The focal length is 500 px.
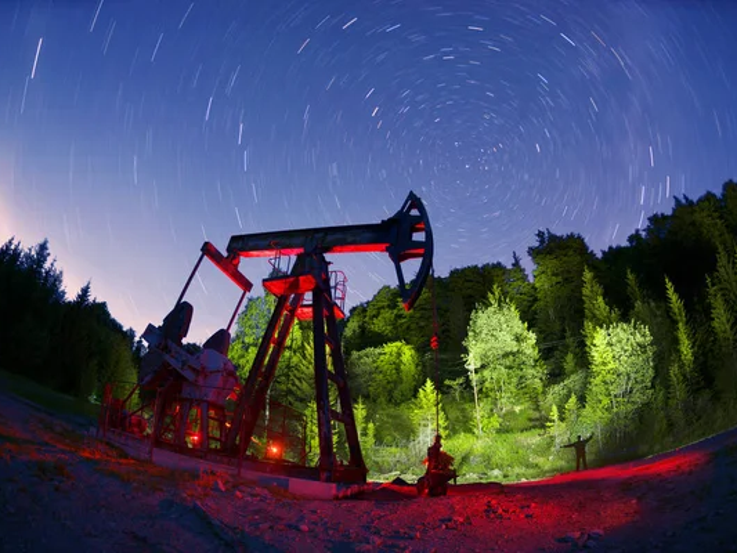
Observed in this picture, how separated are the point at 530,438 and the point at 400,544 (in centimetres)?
2750

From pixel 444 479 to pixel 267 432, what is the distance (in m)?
6.28

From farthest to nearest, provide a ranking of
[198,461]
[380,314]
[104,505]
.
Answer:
1. [380,314]
2. [198,461]
3. [104,505]

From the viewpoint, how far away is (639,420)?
29613 mm

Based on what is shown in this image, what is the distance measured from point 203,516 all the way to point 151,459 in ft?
23.0

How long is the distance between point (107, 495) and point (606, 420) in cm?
2956

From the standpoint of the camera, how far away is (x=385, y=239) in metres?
15.5

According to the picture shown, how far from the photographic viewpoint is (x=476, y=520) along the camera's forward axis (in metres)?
8.86

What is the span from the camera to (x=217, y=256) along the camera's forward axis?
1667 cm

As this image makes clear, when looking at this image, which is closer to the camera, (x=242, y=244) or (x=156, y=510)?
(x=156, y=510)

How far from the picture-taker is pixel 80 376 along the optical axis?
137ft

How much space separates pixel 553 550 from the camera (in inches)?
278

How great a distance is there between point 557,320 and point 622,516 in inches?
1781

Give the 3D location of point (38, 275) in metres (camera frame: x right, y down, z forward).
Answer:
(-31.68, -0.05, 46.95)

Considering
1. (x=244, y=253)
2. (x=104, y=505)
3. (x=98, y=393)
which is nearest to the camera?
(x=104, y=505)

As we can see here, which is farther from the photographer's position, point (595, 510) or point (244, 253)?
point (244, 253)

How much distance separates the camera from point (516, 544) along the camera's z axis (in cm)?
749

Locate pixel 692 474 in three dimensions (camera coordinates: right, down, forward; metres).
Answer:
(6.68, 4.10, 10.33)

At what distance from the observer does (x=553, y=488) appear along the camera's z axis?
42.4 feet

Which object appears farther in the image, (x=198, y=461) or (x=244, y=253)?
(x=244, y=253)

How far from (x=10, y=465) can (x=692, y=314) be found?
46.5 metres

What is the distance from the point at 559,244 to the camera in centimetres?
5864

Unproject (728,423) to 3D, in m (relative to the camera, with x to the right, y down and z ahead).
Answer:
(16.44, 6.75, 22.92)
